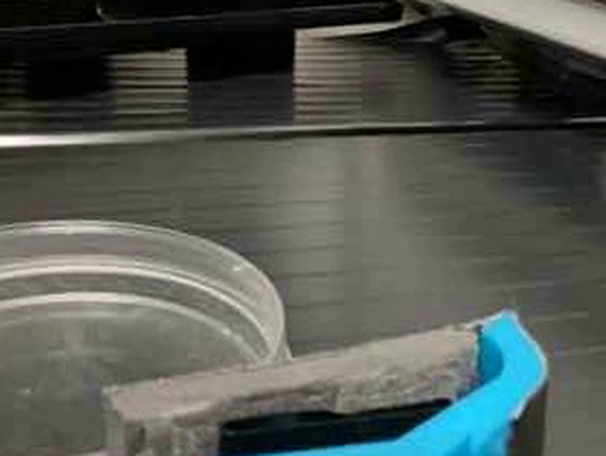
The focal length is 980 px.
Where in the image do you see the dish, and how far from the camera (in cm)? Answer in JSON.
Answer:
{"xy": [5, 365], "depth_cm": 21.3}

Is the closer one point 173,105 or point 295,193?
point 295,193

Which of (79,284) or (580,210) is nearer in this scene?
(79,284)

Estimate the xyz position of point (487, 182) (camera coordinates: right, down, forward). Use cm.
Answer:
(6.5, -1.6, 34.4)

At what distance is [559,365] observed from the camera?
0.228 metres

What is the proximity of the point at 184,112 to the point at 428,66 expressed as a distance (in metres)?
0.154

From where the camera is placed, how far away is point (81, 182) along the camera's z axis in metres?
0.328

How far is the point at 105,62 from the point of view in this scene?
1.560ft

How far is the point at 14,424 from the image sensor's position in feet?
0.643

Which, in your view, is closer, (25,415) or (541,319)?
(25,415)

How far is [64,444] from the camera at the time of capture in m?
0.191

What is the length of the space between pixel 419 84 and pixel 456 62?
0.053 metres

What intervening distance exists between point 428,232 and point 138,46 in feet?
0.640

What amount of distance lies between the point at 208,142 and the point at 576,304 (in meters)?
0.164

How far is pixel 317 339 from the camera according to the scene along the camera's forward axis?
9.32 inches

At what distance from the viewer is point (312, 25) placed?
50.1 cm

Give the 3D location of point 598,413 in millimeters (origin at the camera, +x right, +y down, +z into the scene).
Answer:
(64, 40, 210)

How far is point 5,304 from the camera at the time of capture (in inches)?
9.08
